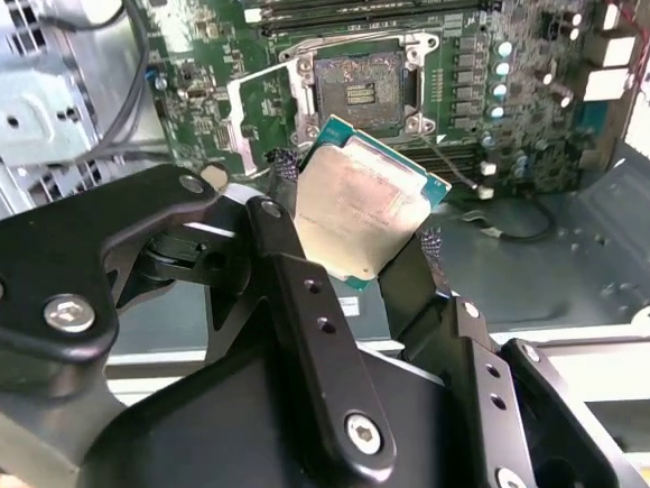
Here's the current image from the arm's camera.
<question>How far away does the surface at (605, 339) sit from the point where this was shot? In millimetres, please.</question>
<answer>226 mm</answer>
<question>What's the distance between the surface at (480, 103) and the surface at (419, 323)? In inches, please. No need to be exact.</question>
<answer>9 in</answer>
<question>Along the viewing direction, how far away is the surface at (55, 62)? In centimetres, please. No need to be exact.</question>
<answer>24 cm</answer>
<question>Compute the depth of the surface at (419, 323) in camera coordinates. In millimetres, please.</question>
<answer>129 mm</answer>
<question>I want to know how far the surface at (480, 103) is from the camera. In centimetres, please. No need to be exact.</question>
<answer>30 cm</answer>
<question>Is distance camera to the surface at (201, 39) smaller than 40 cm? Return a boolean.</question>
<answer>true</answer>
